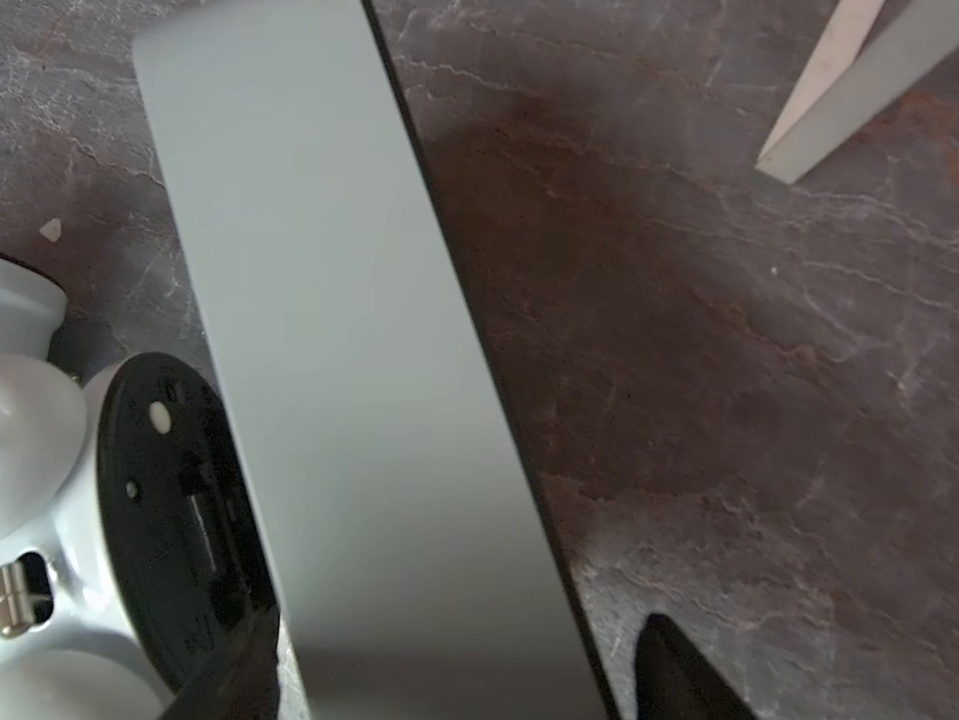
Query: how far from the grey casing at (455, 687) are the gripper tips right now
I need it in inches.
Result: Around 0.5 in.
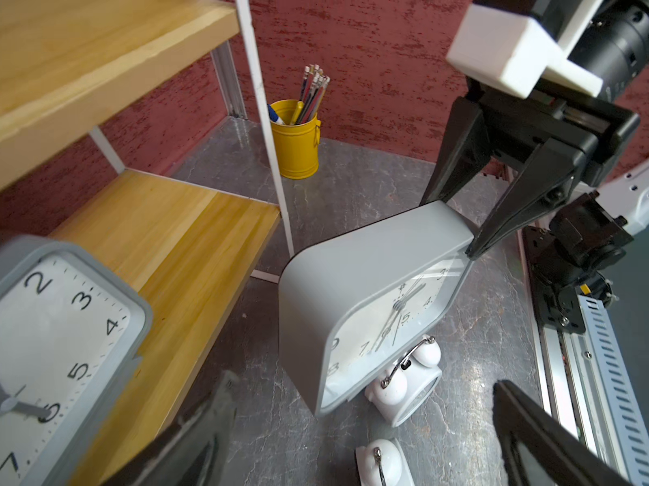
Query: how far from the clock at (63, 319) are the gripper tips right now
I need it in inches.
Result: Around 7.6 in.
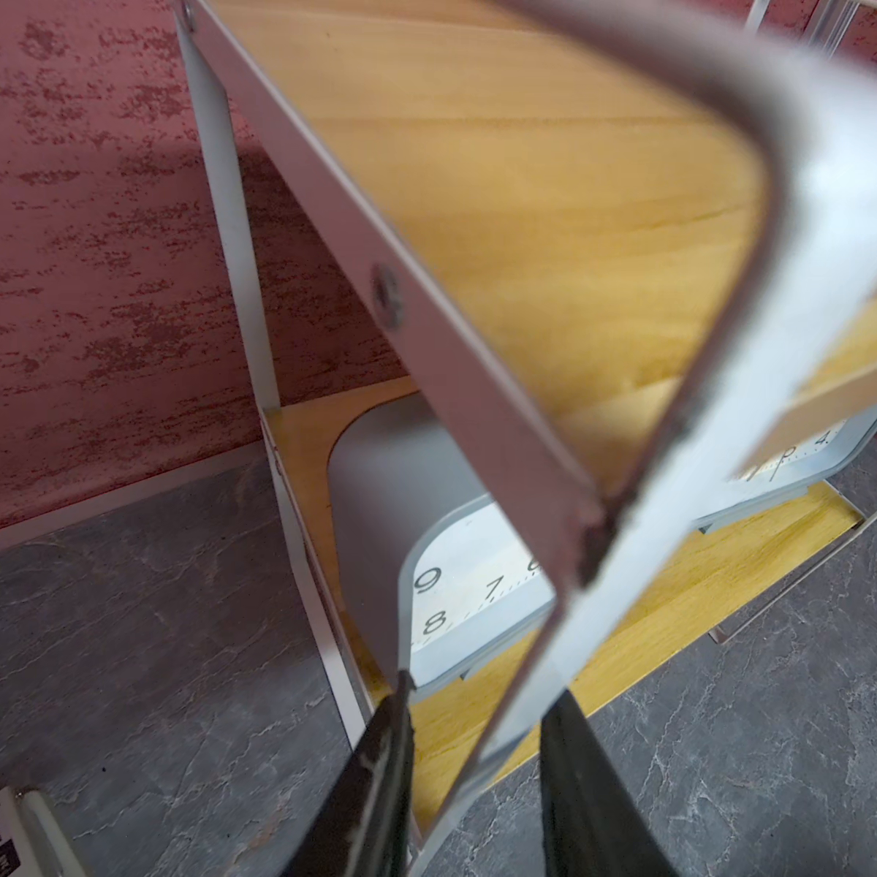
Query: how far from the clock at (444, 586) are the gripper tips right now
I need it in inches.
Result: Around 2.6 in.
